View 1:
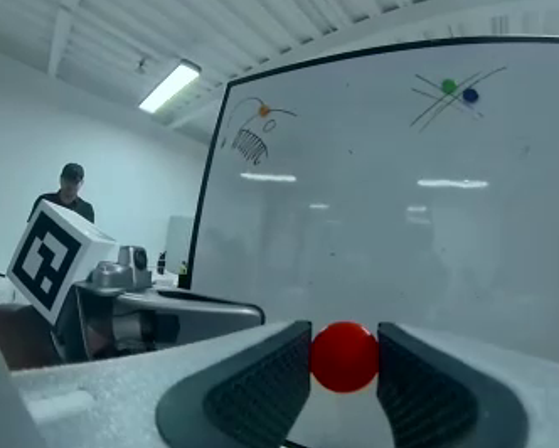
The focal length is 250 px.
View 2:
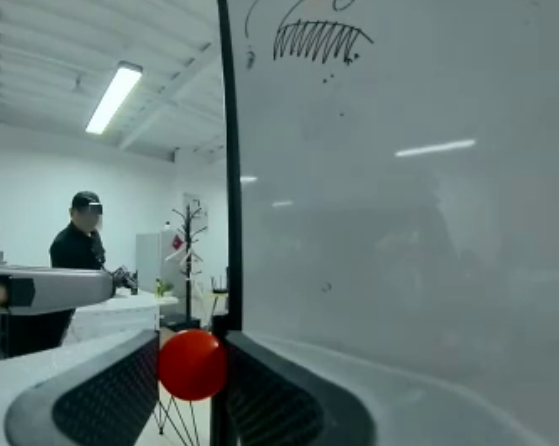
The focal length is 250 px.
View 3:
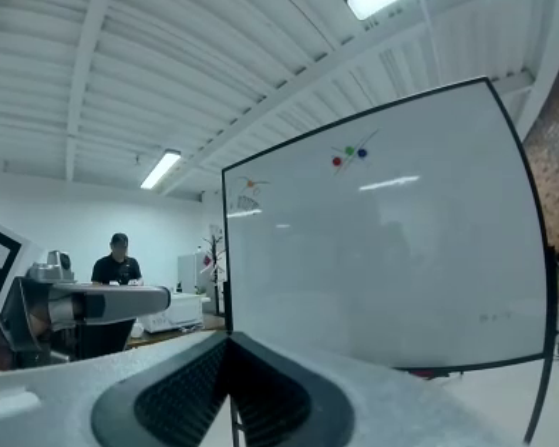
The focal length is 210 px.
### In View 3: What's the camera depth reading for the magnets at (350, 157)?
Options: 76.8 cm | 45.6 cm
76.8 cm

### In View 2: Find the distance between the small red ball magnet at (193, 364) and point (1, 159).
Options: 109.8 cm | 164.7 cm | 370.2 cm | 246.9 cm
370.2 cm

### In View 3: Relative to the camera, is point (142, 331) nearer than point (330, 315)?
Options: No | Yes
No

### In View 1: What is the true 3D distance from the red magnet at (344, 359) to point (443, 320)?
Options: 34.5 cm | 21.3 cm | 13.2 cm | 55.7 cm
34.5 cm

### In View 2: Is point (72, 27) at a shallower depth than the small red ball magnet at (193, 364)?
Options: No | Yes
No

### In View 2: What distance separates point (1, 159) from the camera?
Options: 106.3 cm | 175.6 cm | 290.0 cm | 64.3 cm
175.6 cm

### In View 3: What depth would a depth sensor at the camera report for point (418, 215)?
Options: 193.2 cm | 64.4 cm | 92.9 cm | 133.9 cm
64.4 cm

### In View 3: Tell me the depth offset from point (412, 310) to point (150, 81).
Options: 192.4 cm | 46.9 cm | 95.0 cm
95.0 cm

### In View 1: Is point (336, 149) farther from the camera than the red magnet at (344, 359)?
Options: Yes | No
Yes

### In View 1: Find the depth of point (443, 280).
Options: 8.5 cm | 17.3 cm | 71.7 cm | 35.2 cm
35.2 cm

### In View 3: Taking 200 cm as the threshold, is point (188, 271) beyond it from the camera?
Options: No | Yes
Yes

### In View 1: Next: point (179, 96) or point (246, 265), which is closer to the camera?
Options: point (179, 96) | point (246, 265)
point (246, 265)

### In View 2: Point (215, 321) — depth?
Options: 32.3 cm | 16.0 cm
32.3 cm

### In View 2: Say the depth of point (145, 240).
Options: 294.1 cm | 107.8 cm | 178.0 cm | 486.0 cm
294.1 cm

